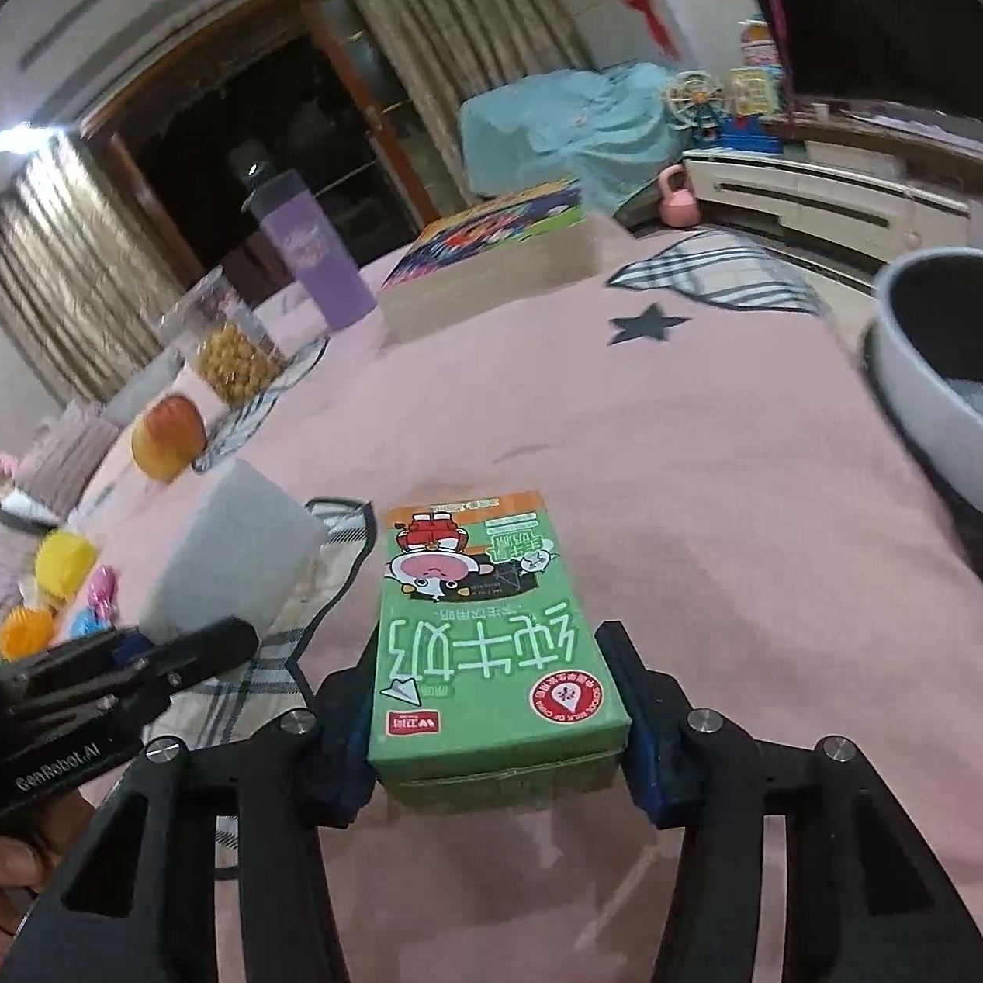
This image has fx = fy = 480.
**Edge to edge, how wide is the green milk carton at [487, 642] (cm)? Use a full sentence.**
Measured across, the green milk carton at [487, 642] comes to 4.6cm.

